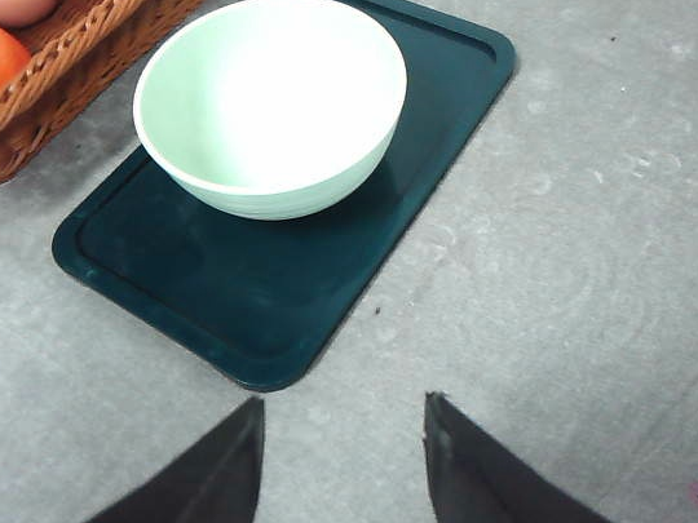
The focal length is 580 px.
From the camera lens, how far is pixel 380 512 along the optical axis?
248 mm

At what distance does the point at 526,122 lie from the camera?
1.145 ft

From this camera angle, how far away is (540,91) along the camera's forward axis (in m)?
0.361

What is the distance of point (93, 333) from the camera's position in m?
0.298

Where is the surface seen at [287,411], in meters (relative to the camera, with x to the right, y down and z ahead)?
(-0.029, 0.070, 0.272)

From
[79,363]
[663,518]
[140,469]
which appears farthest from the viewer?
[79,363]

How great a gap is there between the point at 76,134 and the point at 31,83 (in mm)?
66

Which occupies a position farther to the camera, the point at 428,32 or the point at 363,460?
the point at 428,32

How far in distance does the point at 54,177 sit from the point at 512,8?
0.313 metres

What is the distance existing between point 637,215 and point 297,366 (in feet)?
0.642

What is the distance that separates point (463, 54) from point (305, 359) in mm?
223

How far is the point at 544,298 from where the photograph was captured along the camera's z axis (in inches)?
11.51

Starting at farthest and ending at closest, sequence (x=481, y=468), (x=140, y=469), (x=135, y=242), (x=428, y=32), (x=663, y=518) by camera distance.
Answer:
(x=428, y=32) > (x=135, y=242) > (x=140, y=469) > (x=663, y=518) > (x=481, y=468)

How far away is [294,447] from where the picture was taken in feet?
0.864

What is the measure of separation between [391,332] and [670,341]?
0.429 ft

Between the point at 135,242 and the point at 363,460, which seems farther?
the point at 135,242

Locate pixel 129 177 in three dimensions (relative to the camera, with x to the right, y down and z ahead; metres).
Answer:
(-0.128, -0.049, 0.342)

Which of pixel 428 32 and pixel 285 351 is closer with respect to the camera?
pixel 285 351

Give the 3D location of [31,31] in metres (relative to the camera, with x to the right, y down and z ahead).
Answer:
(-0.224, -0.162, 0.415)

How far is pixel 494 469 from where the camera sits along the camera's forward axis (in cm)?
9.1

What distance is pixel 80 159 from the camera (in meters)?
0.356

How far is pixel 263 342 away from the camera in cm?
28.4

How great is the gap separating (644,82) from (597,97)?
3.2 cm
